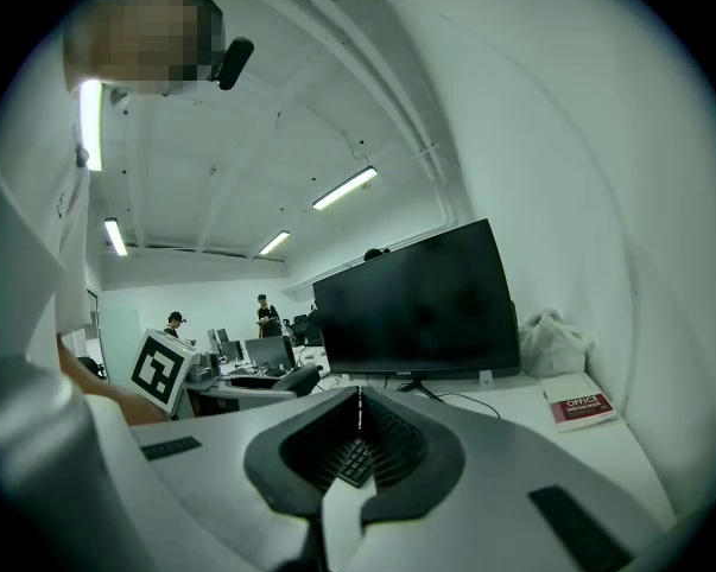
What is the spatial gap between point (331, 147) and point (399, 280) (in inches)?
110.65

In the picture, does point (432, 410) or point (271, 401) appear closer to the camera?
point (432, 410)

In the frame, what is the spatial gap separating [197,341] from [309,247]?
3534 mm

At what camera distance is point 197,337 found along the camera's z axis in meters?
3.182

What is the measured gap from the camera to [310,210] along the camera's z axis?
3.736 metres

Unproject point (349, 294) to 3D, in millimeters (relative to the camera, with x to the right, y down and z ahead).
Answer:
(-27, 29, 579)

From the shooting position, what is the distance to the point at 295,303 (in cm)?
516.8

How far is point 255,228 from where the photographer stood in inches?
152.54

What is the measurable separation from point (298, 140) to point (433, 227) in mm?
2500

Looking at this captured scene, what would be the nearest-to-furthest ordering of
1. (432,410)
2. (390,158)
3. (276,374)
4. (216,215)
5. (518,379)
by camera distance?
1. (432,410)
2. (518,379)
3. (276,374)
4. (390,158)
5. (216,215)

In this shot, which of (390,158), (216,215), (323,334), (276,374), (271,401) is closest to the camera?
(271,401)

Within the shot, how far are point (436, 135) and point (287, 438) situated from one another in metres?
2.929

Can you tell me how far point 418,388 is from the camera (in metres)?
0.517

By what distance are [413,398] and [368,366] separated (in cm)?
50.3

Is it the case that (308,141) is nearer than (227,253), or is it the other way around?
(308,141)

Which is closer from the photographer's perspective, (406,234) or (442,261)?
(442,261)

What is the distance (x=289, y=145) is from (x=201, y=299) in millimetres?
3853

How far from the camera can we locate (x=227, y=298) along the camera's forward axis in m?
3.974

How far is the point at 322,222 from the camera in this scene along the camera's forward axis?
4.214 metres

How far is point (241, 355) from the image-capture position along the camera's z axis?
5.728 feet

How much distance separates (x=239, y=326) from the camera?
3.933m

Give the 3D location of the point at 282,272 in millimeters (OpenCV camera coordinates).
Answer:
(-2313, -427, 5247)

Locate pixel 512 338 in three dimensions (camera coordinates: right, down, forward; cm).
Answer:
(35.2, 11.7, 32.2)
